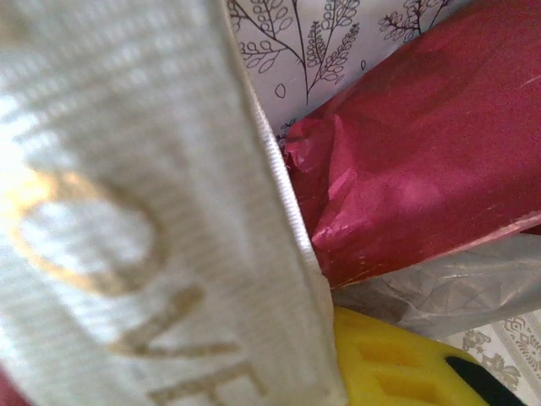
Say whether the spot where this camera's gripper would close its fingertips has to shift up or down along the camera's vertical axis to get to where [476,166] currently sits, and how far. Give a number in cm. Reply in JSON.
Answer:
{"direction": "up", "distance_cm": 4.2}

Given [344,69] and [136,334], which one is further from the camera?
[344,69]

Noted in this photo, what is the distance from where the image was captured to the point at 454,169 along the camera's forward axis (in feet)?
0.21

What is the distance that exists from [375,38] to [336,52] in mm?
12

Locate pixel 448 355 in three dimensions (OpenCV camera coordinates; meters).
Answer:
(0.034, 0.030, 0.064)

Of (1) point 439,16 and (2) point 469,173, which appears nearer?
(2) point 469,173

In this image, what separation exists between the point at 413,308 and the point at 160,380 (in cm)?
7.1

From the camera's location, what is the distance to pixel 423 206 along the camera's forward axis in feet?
0.22

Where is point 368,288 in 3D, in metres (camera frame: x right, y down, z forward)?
(0.026, 0.023, 0.090)

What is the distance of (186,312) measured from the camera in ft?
0.17

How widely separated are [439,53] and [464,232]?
4.5 centimetres

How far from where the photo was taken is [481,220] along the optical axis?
0.213 ft

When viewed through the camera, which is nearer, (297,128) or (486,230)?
(486,230)

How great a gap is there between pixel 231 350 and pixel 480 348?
2.181 ft

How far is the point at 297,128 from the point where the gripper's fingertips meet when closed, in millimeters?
59

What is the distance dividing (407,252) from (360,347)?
0.074 feet

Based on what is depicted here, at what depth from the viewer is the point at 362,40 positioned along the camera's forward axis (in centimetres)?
8.8

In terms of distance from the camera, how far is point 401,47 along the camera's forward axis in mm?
97

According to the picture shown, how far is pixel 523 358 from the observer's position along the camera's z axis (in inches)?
21.30

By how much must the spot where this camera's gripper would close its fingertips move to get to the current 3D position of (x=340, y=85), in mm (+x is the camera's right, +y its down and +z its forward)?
(19, -71, 9)

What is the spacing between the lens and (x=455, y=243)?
0.224ft

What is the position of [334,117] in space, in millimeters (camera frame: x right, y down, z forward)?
(17, -24, 90)

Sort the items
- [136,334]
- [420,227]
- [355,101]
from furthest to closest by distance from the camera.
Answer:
[355,101] → [420,227] → [136,334]

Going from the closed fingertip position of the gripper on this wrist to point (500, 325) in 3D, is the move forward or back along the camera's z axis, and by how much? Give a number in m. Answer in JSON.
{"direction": "forward", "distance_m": 0.466}

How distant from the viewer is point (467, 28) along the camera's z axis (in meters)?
0.08

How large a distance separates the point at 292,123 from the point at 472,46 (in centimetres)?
5.3

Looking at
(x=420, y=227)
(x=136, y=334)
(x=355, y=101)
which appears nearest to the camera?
(x=136, y=334)
